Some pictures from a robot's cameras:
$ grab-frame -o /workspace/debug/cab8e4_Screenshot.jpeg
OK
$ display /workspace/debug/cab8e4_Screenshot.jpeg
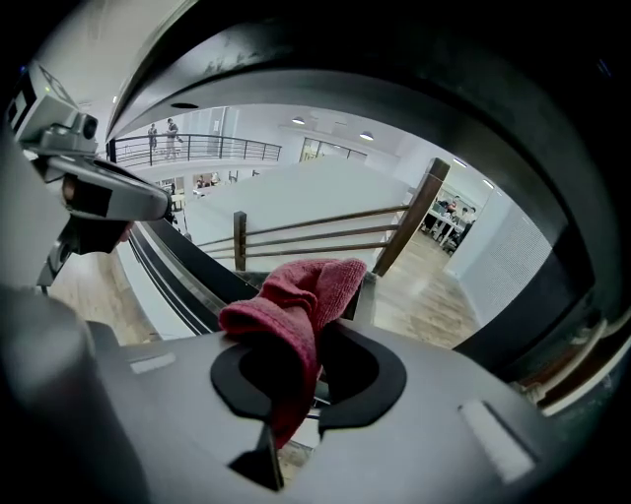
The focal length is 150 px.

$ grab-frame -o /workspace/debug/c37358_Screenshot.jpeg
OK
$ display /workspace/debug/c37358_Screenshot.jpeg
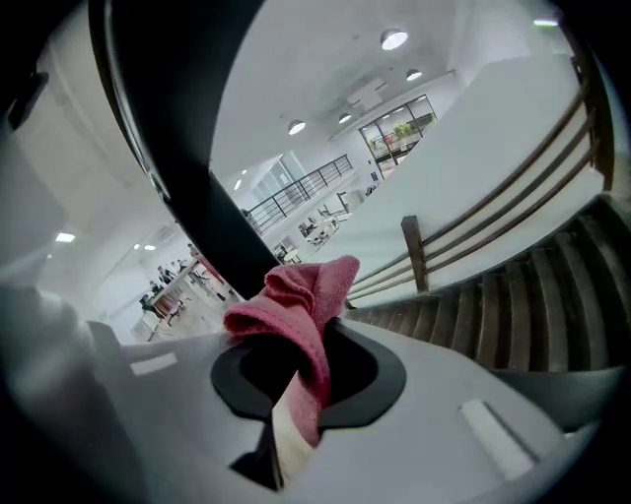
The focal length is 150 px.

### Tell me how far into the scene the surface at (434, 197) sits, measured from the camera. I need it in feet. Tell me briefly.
Somewhere near 3.5 ft.

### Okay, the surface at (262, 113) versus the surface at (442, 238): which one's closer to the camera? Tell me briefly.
That would be the surface at (442, 238).

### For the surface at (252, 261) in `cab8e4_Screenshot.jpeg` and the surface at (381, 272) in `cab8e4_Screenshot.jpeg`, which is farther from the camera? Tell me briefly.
The surface at (252, 261) in `cab8e4_Screenshot.jpeg` lies farther out.

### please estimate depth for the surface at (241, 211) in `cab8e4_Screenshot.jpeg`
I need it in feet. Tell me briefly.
Depth: 6.5 ft.

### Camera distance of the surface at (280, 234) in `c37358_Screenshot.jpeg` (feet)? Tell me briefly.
Around 13.9 ft.

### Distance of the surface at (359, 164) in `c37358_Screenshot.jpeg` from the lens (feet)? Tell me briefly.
Estimated at 21.2 ft.

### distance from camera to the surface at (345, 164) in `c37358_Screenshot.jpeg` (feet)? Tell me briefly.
It's about 21.3 ft away.

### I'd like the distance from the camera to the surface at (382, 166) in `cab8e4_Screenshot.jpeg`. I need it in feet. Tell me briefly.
Close to 17.6 ft.

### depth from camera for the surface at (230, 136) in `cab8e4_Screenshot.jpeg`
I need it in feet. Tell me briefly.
Somewhere near 14.5 ft.

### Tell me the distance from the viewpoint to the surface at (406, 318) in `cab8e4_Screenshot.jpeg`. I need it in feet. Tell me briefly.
3.5 ft, roughly.

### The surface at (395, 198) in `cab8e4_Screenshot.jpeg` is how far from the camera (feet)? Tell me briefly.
The camera is 3.9 ft from the surface at (395, 198) in `cab8e4_Screenshot.jpeg`.

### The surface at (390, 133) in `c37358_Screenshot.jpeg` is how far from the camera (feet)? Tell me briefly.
It's about 16.0 ft away.

